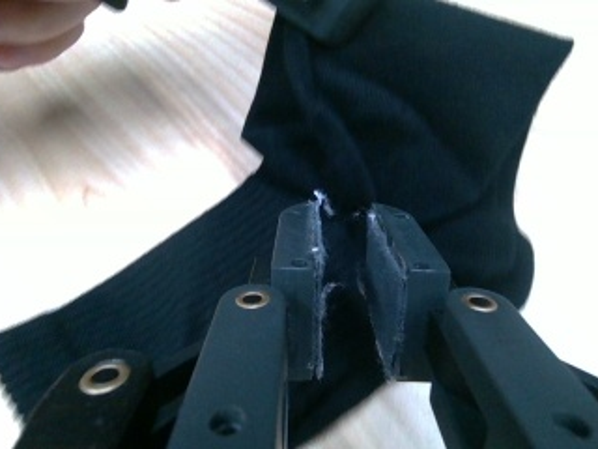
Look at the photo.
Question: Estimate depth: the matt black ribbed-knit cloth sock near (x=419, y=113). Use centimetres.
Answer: 11.7 cm

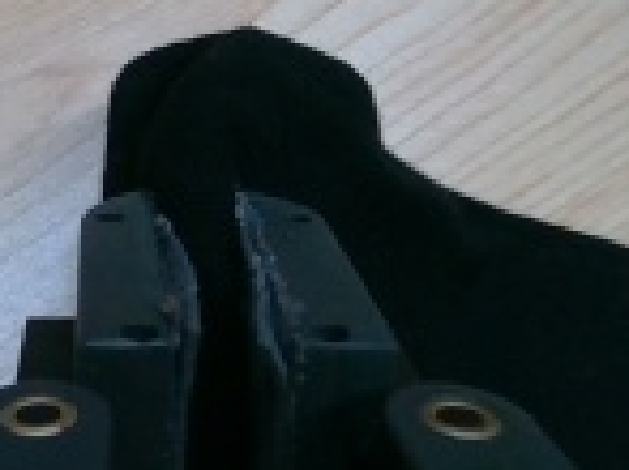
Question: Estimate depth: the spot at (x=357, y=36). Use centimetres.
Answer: 17.4 cm

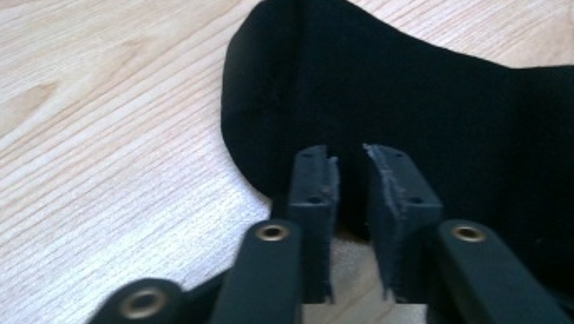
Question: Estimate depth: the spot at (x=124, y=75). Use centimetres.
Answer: 13.6 cm

